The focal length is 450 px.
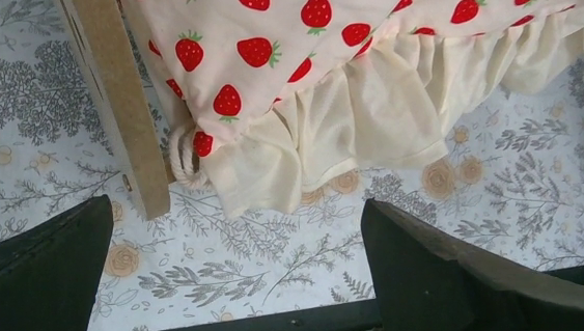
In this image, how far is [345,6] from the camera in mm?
230

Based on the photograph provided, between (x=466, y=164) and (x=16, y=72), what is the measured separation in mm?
435

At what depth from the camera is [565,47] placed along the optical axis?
0.385 meters

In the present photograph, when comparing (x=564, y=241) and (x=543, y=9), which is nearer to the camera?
(x=543, y=9)

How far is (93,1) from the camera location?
0.406 feet

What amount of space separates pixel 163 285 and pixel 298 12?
25.2 centimetres

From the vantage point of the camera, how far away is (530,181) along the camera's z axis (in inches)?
20.37

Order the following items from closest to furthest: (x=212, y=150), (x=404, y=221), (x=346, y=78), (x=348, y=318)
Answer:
(x=404, y=221), (x=212, y=150), (x=346, y=78), (x=348, y=318)

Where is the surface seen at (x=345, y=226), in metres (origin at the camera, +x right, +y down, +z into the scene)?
(0.050, 0.058, 0.431)

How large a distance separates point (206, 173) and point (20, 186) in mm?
180

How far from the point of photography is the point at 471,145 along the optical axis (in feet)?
1.608

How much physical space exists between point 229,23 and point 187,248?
215 mm

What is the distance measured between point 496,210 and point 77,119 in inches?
16.81

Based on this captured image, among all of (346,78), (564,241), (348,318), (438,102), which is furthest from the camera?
(564,241)

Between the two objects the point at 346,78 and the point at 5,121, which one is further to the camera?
the point at 5,121

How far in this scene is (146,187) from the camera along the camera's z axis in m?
0.177

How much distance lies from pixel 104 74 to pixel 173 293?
0.898 ft

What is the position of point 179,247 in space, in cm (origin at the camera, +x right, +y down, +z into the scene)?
(-9.5, 6.9, 37.2)

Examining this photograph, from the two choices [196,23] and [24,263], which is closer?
[24,263]

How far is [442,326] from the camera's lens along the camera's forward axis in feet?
0.313

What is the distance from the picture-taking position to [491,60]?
1.127 feet

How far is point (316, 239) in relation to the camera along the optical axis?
41.9cm

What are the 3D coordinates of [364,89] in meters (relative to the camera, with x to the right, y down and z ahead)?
(0.043, -0.046, 0.277)
